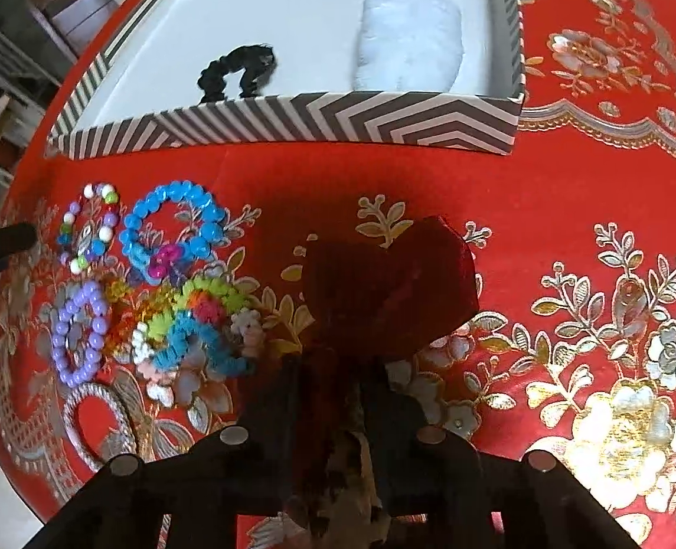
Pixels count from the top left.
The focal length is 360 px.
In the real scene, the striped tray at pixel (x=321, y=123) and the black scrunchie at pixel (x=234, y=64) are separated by 103 mm, point to point.
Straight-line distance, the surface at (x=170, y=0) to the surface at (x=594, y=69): 401 mm.
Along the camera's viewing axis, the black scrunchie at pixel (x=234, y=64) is 201 mm out.
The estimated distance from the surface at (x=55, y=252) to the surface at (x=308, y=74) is 225 mm.
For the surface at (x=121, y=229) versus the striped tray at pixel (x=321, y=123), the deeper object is the surface at (x=121, y=229).
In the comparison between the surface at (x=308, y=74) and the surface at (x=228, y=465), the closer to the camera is the surface at (x=228, y=465).
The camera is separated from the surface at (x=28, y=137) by 1850 mm.
